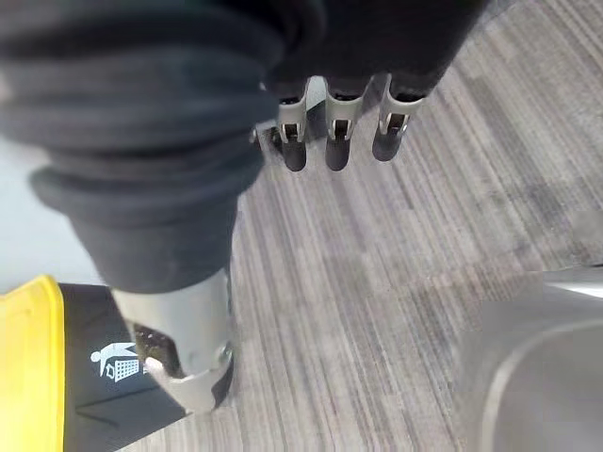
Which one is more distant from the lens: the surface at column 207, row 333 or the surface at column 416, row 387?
I think the surface at column 416, row 387.
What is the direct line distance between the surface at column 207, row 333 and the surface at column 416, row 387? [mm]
It's about 596 millimeters.
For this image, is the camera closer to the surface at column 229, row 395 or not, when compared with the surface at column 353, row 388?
No.
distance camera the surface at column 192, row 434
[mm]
The depth is 801 millimeters.
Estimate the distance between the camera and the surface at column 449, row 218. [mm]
Estimated at 568 millimeters.
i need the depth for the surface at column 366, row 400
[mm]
Somewhere near 579 millimeters.
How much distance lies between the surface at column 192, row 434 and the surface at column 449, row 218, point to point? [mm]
About 868 millimeters, straight-line.
